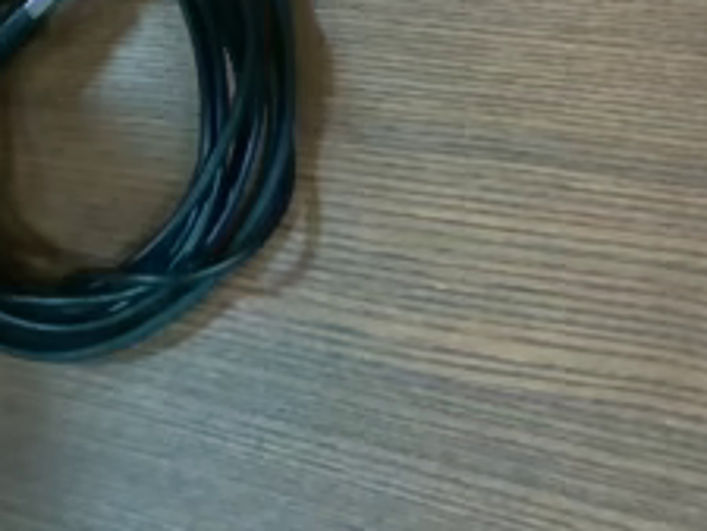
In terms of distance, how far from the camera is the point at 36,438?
0.895ft

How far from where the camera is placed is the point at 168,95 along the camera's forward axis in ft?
0.888

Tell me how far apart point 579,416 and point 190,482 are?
9.6cm

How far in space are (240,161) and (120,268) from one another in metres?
0.039

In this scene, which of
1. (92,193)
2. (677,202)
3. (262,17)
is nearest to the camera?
(677,202)

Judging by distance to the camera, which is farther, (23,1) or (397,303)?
(23,1)

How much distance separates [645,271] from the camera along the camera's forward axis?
0.745 ft

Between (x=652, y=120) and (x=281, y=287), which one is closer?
(x=652, y=120)

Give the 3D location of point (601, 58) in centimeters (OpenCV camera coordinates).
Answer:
(5.8, -4.9, 23.5)

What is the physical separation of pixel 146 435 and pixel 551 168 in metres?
0.121

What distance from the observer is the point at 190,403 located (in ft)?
0.851

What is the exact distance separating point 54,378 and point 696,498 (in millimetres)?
161

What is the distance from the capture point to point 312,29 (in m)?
0.259

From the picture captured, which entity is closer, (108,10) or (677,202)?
(677,202)

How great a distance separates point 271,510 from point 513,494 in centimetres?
5.8

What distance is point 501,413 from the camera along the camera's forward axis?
9.24 inches

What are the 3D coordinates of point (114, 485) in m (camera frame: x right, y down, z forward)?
(-0.060, 0.055, 0.264)

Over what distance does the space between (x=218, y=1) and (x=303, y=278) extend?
72 mm

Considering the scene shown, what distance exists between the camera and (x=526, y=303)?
235mm

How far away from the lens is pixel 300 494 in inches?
9.76

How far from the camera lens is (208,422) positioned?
10.13 inches

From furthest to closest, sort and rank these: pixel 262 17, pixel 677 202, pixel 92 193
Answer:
pixel 92 193, pixel 262 17, pixel 677 202

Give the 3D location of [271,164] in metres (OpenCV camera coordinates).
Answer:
(-0.020, -0.025, 0.250)
